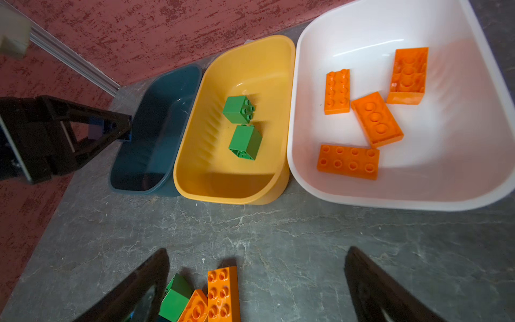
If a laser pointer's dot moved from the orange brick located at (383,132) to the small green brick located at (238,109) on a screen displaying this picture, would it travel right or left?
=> Left
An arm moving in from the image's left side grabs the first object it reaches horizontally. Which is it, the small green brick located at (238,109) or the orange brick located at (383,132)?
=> The small green brick
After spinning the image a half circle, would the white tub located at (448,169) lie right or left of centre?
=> Left
